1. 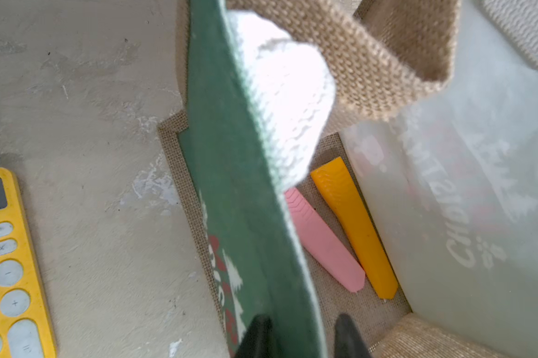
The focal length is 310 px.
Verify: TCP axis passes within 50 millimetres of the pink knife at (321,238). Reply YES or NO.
NO.
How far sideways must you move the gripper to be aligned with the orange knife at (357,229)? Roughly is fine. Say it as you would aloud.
Right fifty-three millimetres.
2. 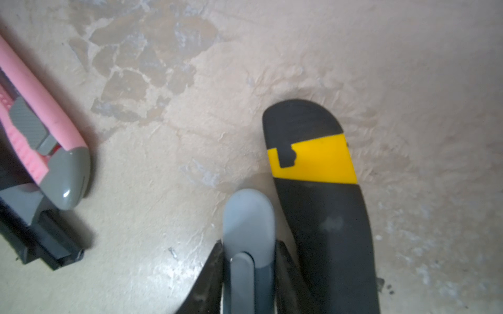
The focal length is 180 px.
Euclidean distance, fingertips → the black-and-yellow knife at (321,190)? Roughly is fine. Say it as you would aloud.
Fifty-one millimetres.
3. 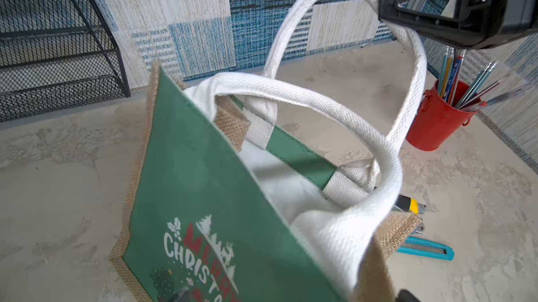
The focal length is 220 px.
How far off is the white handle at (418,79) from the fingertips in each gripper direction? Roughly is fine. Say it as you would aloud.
Right one hundred five millimetres, then up sixty-nine millimetres, then forward one hundred forty millimetres.
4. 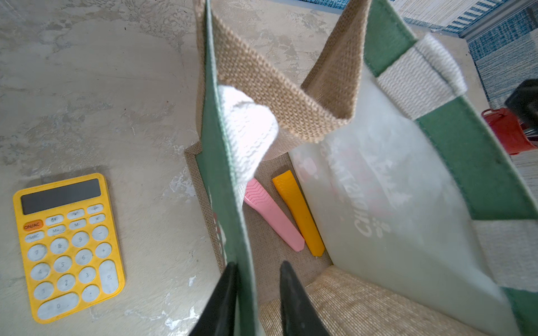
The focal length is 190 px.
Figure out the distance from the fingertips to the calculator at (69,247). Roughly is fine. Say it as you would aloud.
Two hundred fifty millimetres.
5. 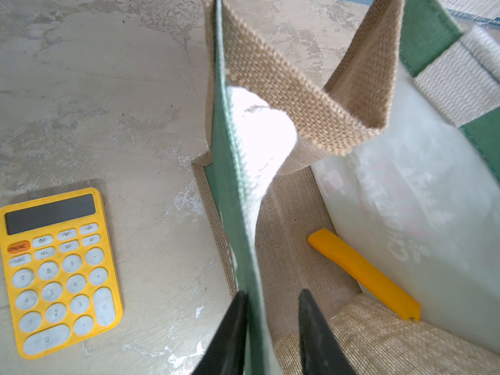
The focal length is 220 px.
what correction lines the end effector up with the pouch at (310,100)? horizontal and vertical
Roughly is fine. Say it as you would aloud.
Right thirteen millimetres, then up seventy-five millimetres.
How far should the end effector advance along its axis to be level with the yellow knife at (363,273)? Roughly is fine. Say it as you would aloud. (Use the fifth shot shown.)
One hundred sixteen millimetres.
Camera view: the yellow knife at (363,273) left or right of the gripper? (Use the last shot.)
Right.
